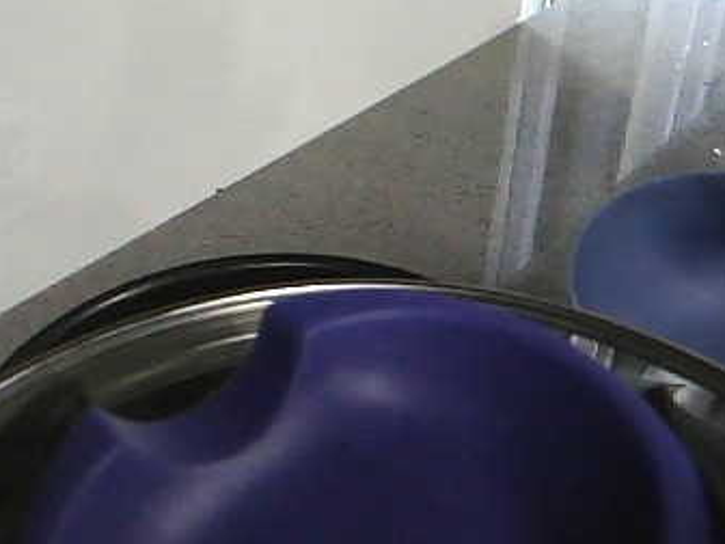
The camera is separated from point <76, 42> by 505mm.
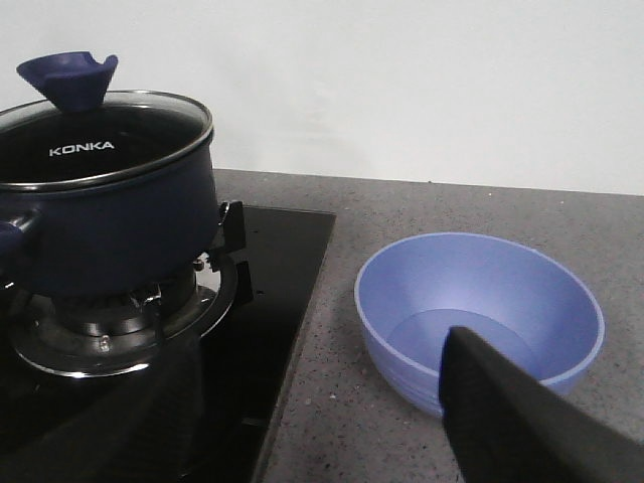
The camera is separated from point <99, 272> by 313mm.
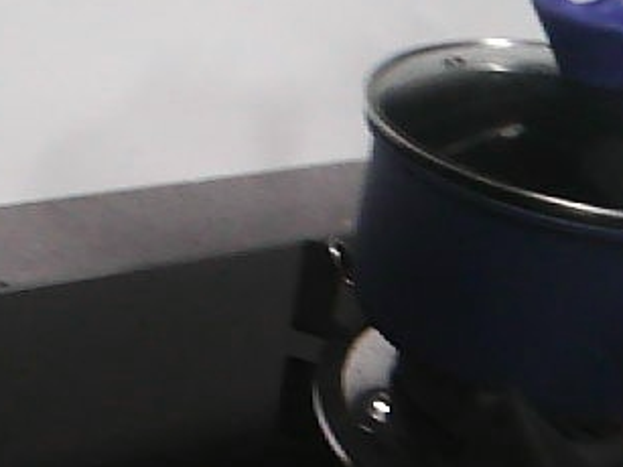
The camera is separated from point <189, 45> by 595mm.
